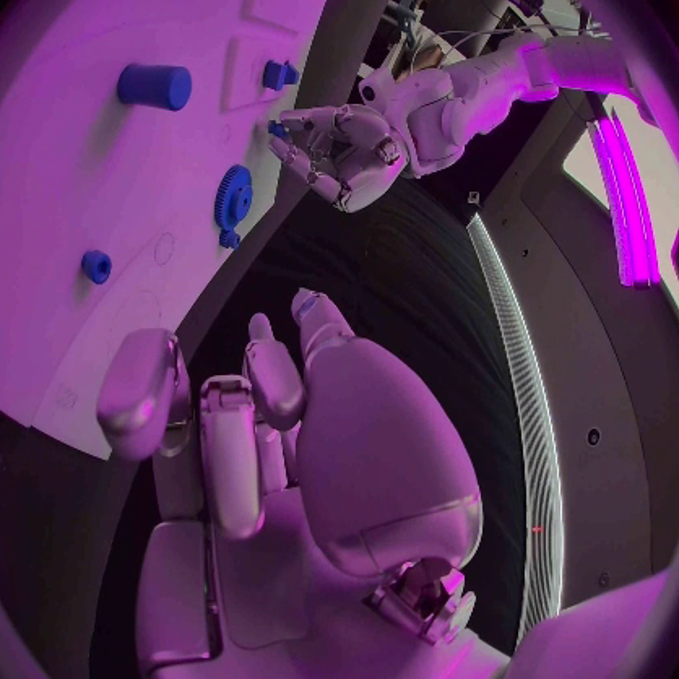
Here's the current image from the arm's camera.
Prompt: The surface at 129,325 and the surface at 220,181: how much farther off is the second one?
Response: 57 mm

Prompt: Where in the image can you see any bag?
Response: I'd need a view that shows the bag, and this one doesn't.

